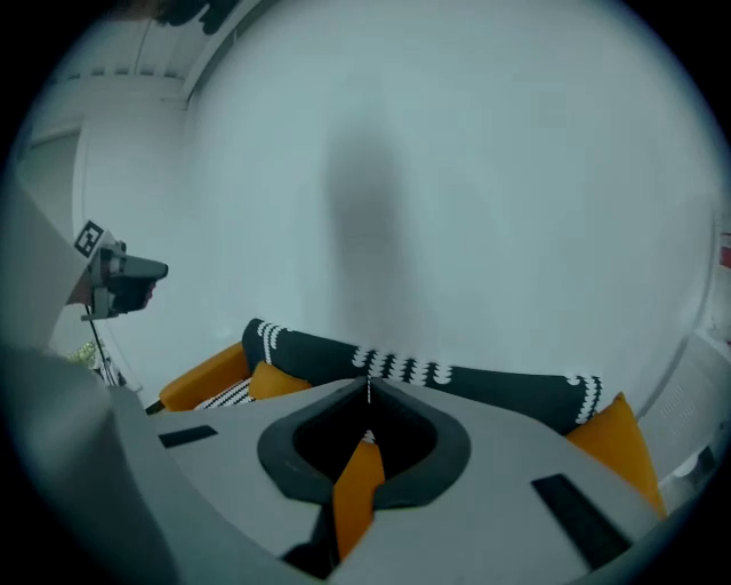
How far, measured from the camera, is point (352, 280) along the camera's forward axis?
1.735ft

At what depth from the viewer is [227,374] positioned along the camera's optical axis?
773 millimetres

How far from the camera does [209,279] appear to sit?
114.9cm

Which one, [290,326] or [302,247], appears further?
[290,326]

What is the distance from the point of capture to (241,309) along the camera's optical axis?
3.199ft

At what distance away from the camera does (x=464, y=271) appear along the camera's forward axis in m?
0.377

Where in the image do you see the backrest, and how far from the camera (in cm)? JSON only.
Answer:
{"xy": [457, 377], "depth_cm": 42.7}

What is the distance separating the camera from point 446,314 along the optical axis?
0.430 m

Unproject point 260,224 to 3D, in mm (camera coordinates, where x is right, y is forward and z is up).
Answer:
(-460, 650, 298)

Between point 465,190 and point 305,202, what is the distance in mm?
468

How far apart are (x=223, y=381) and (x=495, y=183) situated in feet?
4.534

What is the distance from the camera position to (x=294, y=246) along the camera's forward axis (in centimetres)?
59.6

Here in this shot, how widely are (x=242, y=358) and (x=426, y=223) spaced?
114.8 centimetres

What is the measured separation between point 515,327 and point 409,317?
28.4 cm

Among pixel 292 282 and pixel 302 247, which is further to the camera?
pixel 292 282

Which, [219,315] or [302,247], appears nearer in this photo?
[302,247]

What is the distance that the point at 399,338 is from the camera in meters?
0.520

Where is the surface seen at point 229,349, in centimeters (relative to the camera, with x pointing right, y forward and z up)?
(-82.7, 84.6, -33.1)
